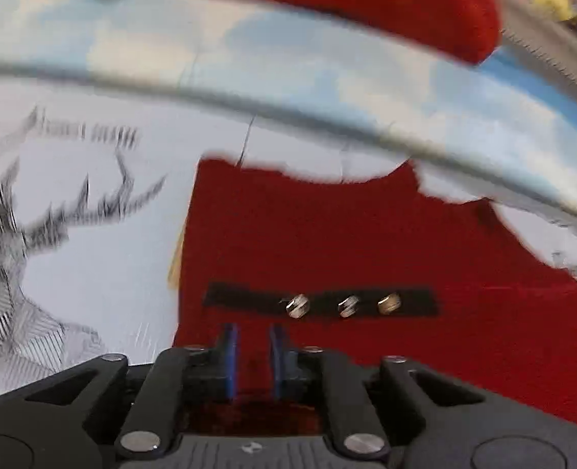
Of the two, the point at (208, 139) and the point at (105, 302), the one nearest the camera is the point at (105, 302).
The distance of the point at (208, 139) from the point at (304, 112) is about 0.111 meters.
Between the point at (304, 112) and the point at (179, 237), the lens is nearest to the point at (179, 237).
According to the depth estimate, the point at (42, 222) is 0.247 meters from the camera.
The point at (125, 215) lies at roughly 0.271 meters from the camera.
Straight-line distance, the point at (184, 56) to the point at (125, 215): 0.227 meters.
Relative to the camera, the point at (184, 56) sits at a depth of 0.393 meters.
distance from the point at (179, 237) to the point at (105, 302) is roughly 0.074 meters
